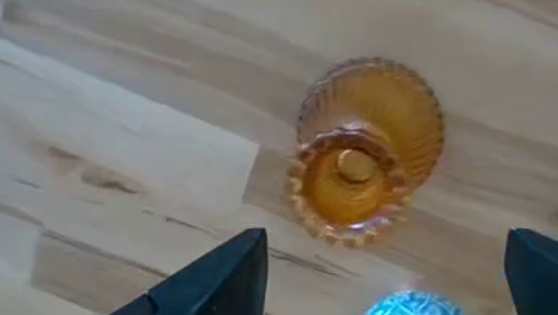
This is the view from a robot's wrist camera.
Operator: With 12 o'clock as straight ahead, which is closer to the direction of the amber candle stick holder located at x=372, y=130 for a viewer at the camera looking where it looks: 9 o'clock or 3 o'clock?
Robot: 3 o'clock
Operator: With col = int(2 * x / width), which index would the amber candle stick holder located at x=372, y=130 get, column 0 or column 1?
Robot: column 1
